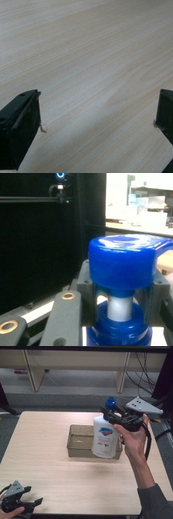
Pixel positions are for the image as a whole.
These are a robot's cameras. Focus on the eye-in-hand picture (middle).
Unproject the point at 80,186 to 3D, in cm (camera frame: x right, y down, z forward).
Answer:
(-4.9, -62.2, 133.8)

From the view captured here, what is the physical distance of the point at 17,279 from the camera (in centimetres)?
132.4

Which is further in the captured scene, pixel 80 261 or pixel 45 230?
pixel 80 261

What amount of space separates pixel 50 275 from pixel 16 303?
366 mm

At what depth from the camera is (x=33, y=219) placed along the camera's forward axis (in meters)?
1.273

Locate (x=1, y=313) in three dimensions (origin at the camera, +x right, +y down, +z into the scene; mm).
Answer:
(-672, 430, 1316)

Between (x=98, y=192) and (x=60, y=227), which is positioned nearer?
(x=98, y=192)

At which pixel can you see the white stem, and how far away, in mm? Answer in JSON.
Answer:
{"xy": [120, 307], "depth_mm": 78}

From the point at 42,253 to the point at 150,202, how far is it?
13.988ft

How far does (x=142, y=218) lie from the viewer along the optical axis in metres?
1.620

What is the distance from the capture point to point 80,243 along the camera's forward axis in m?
1.524

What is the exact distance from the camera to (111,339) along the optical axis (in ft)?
0.249

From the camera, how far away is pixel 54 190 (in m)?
1.307

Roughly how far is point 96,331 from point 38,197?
51.40 inches

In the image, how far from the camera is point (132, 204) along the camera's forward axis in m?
4.757

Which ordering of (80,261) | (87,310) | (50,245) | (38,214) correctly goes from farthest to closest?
(80,261)
(50,245)
(38,214)
(87,310)

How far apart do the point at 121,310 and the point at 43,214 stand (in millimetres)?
1348

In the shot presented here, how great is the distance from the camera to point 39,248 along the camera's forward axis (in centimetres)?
137.0
